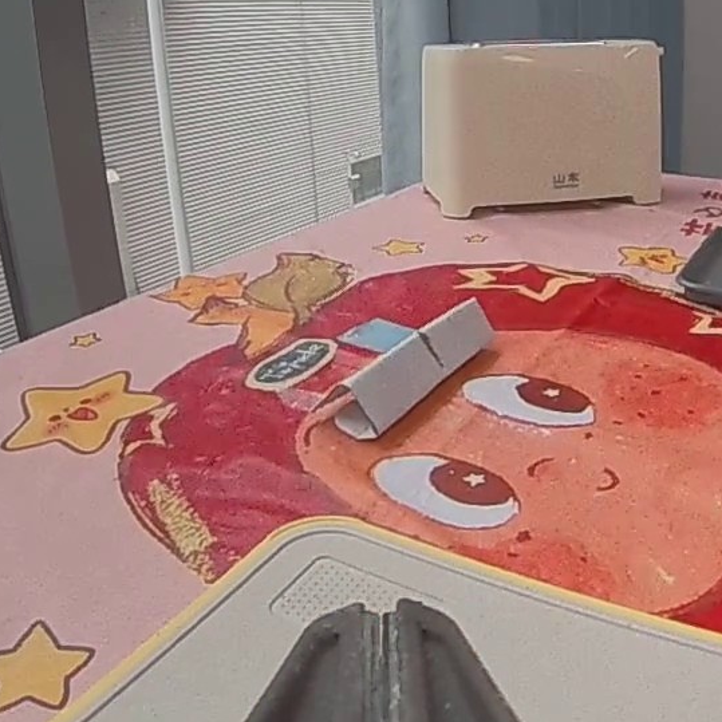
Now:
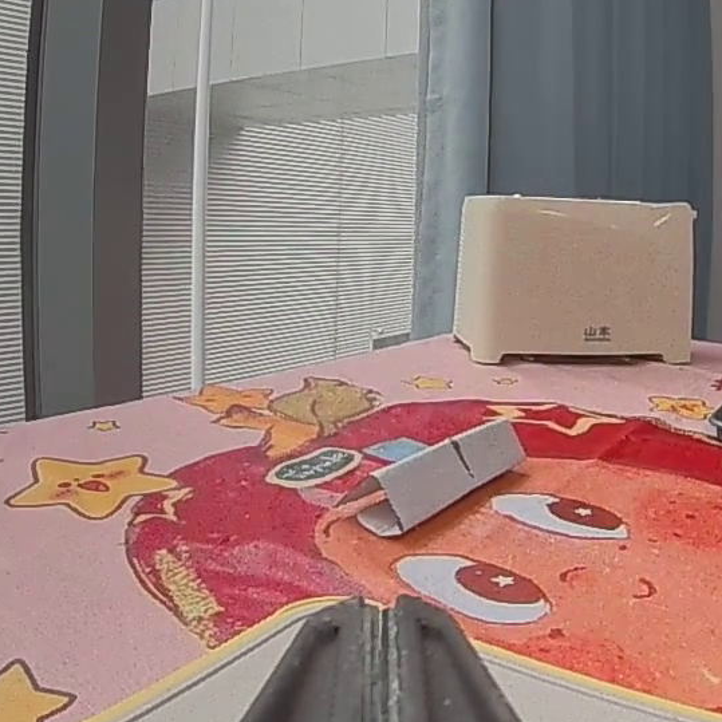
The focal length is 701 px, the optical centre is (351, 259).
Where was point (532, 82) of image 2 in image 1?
out of view
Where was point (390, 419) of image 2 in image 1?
[363, 298]
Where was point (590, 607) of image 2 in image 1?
[555, 504]
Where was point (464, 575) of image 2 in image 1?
[437, 476]
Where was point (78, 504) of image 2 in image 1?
[70, 438]
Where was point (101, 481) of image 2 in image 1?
[89, 408]
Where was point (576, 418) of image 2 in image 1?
[546, 280]
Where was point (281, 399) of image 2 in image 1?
[256, 284]
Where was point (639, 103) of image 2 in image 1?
out of view
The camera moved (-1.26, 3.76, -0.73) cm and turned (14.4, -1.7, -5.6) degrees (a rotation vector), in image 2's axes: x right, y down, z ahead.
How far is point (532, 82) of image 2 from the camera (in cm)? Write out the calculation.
Same point in image 1: out of view, so can't triangulate
Estimated depth ~ 115.5 cm
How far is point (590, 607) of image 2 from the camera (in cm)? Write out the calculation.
Same point in image 1: (555, 504)
Lens distortion: too large to triangulate
Estimated depth ~ 22.9 cm
